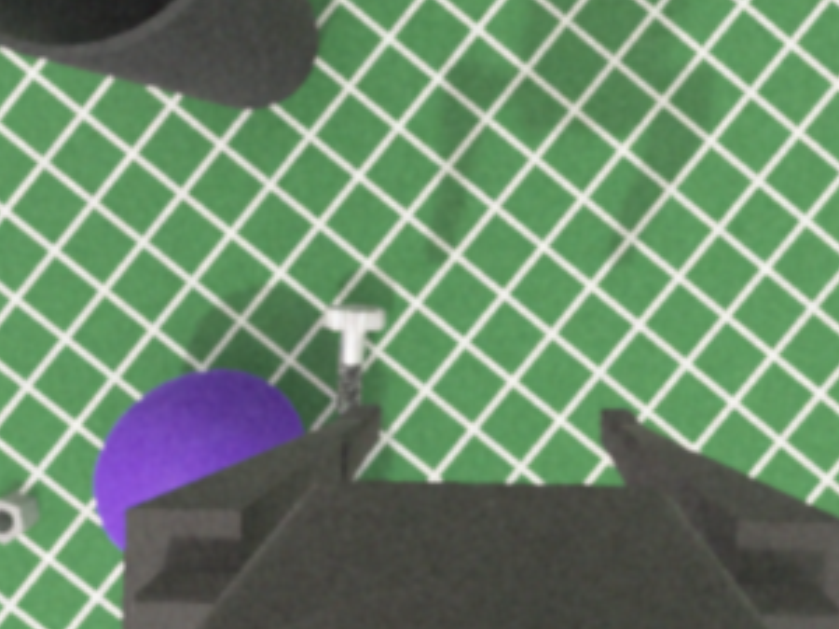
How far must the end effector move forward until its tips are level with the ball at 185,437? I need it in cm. 1.1 centimetres
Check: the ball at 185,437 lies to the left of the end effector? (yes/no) Yes
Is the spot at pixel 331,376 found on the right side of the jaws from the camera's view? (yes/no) No
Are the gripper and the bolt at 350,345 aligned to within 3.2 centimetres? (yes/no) No
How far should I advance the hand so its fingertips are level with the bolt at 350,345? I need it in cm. 5.4 centimetres
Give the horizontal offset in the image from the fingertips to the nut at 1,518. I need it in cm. Left by 20.8 centimetres
